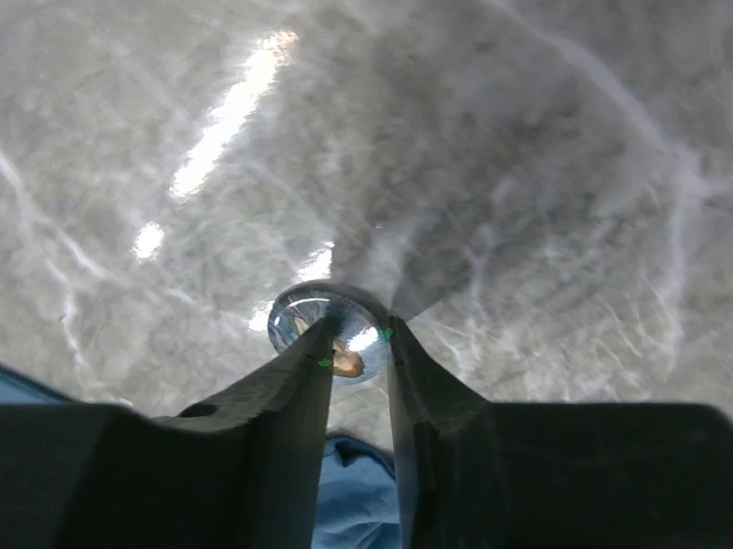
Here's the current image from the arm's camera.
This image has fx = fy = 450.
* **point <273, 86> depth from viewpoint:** 107 millimetres.
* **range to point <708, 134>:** 102 millimetres.
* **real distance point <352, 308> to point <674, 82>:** 104 millimetres.
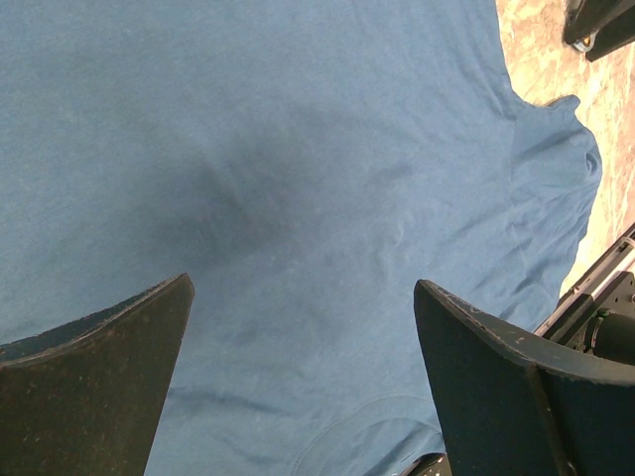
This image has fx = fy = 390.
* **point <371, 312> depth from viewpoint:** 292 millimetres.
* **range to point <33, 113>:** 181 millimetres.
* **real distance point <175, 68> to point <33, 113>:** 72 millimetres.
